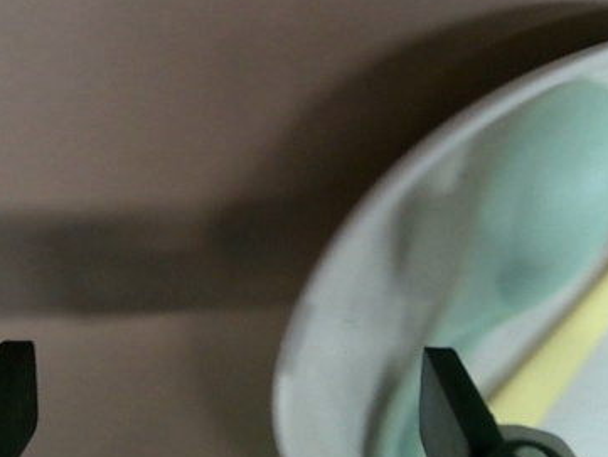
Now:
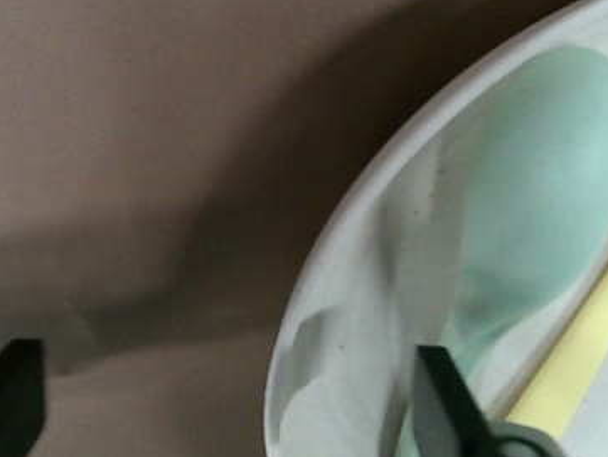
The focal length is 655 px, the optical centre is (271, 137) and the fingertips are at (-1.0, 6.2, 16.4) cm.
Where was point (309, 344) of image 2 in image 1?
[319, 320]
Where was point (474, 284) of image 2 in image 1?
[476, 279]
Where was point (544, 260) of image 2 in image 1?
[541, 265]
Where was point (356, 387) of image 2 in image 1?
[356, 360]
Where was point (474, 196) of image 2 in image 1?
[486, 201]
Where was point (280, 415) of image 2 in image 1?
[287, 381]
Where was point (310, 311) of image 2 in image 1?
[323, 292]
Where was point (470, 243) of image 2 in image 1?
[476, 244]
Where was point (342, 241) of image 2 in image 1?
[361, 231]
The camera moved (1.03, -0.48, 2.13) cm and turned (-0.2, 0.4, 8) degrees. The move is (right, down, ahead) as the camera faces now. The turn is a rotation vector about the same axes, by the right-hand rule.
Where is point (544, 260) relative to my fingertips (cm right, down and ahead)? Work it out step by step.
Same point in image 1: (541, 265)
Lens distortion: small
Corrected for the turn = (541, 265) rotated by (0.2, -0.4, -8) degrees = (550, 224)
Parallax in y = 224 - 260 = -36 px
Pixels from centre = 224 - 137 = 87 px
Depth = (focal length · move down - pixels from centre · move ahead) / parallax = (655 · (-0.48) - 87 · 2.13) / (-36) = (-314.4 - 185.31) / (-36) = -499.71 / (-36) = 13.9 cm
Right of the camera = (x - centre x) · depth / focal length = (544 - 271) · 13.9 / 655 = 5.8 cm
Down from the camera = (y - centre y) · depth / focal length = (260 - 137) · 13.9 / 655 = 2.6 cm
From the fingertips = (right, down, depth) - fingertips = (5.8, 2.6, 13.9) - (-1.0, 6.2, 16.4) = (6.8, -3.6, -2.5) cm
Between the fingers? no
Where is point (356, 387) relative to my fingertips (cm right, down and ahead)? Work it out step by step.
Same point in image 1: (356, 360)
Lens distortion: small
Corrected for the turn = (356, 360) rotated by (0.2, -0.4, -8) degrees = (381, 344)
Parallax in y = 344 - 387 = -43 px
Pixels from centre = 344 - 137 = 207 px
Depth = (focal length · move down - pixels from centre · move ahead) / parallax = (655 · (-0.48) - 207 · 2.13) / (-43) = (-314.4 - 440.91) / (-43) = -755.31 / (-43) = 17.6 cm
Right of the camera = (x - centre x) · depth / focal length = (356 - 271) · 17.6 / 655 = 2.3 cm
Down from the camera = (y - centre y) · depth / focal length = (387 - 137) · 17.6 / 655 = 6.7 cm
From the fingertips = (right, down, depth) - fingertips = (2.3, 6.7, 17.6) - (-1.0, 6.2, 16.4) = (3.3, 0.5, 1.2) cm
Between the fingers? maybe
